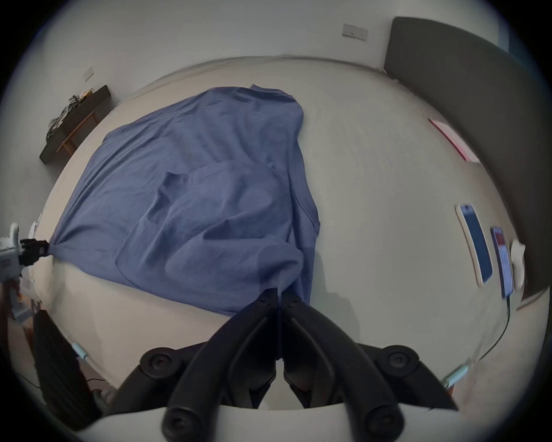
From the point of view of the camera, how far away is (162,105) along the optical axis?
42.4cm

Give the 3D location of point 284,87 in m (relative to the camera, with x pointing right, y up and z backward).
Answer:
(0.025, 0.391, -0.398)

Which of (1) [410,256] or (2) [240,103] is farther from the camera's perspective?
(2) [240,103]

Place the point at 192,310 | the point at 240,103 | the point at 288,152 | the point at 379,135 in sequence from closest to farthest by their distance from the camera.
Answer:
1. the point at 192,310
2. the point at 288,152
3. the point at 379,135
4. the point at 240,103

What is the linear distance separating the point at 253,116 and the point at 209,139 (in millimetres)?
98

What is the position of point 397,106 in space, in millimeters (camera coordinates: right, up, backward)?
(400, 380, -380)

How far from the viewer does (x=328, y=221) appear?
19.3 cm

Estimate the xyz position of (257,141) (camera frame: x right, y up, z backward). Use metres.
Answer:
(-0.029, 0.129, -0.254)

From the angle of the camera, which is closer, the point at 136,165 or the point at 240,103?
the point at 136,165

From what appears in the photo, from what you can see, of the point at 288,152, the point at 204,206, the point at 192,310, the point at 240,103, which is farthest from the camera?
the point at 240,103

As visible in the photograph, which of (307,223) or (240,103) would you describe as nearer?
(307,223)

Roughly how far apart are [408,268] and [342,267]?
91 millimetres

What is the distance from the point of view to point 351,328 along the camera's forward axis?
0.137 meters

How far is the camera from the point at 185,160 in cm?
24.1

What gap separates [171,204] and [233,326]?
0.196 m

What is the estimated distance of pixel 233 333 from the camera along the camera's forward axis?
0.062m

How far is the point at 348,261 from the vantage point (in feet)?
0.557

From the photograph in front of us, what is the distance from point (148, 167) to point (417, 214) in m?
0.452

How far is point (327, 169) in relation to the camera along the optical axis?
231mm

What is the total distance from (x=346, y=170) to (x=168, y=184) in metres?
0.266

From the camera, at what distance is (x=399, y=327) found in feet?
0.425

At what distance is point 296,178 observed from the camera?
0.722 feet

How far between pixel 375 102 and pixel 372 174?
359 mm
